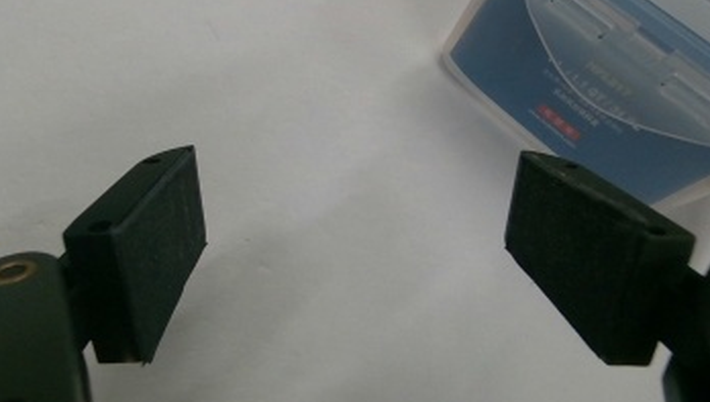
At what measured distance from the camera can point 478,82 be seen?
0.637 ft

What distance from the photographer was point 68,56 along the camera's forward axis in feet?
0.476

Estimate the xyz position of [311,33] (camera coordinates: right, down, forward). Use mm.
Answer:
(-19, -72, 188)

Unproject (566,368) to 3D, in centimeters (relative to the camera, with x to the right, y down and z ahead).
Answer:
(6.9, 5.5, 15.1)

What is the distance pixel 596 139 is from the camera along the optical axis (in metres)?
0.172

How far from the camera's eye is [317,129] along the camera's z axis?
6.47 inches

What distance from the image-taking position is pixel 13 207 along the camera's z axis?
0.117 meters

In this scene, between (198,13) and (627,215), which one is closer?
(627,215)

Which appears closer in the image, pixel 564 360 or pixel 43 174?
pixel 43 174

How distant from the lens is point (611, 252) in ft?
0.262

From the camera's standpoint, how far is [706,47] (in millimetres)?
136

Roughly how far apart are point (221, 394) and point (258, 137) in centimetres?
8.3

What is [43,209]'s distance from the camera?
0.120 meters

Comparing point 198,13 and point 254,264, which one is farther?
point 198,13

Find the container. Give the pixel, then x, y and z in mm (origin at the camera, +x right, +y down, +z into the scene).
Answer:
(629, 66), at (89, -44, 148)

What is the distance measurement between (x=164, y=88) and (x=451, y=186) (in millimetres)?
112

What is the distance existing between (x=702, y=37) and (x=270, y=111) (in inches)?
5.43

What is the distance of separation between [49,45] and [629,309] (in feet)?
0.594
